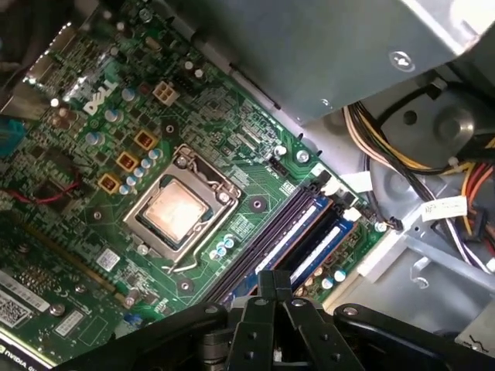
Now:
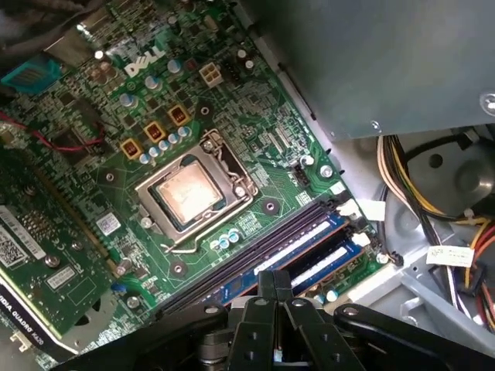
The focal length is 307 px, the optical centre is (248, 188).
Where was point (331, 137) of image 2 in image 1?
[299, 122]
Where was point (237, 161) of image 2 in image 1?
[214, 169]
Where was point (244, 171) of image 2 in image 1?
[223, 176]
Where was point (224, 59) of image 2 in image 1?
[175, 75]
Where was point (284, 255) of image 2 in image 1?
[279, 248]
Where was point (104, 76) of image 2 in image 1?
[66, 122]
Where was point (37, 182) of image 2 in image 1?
[29, 237]
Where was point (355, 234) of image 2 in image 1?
[345, 210]
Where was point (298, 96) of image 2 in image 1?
[256, 90]
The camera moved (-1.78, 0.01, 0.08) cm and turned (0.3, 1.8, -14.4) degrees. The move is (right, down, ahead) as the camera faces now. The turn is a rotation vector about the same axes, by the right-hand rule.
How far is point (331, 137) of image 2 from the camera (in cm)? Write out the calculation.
Match in image 1: (299, 122)
Lens distortion: small
With the camera's turn undone = (299, 122) rotated by (-0.3, -1.8, 14.4) degrees = (304, 137)
Parallax in x = 304 - 331 = -27 px
Pixels from centre = 304 - 248 = 56 px
Depth = (focal length × move right - pixels from centre × move ahead) / parallax = (307 × (-1.78) - 56 × 0.08) / (-27) = (-546.46 - 4.48) / (-27) = -550.94 / (-27) = 20.4 cm
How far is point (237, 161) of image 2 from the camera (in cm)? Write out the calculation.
Match in image 1: (214, 169)
Lens distortion: small
With the camera's turn undone = (214, 169) rotated by (-0.3, -1.8, 14.4) degrees = (210, 161)
Parallax in x = 210 - 237 = -27 px
Pixels from centre = 210 - 248 = -38 px
Depth = (focal length × move right - pixels from centre × move ahead) / parallax = (307 × (-1.78) - (-38) × 0.08) / (-27) = (-546.46 - (-3.04)) / (-27) = -543.42 / (-27) = 20.1 cm
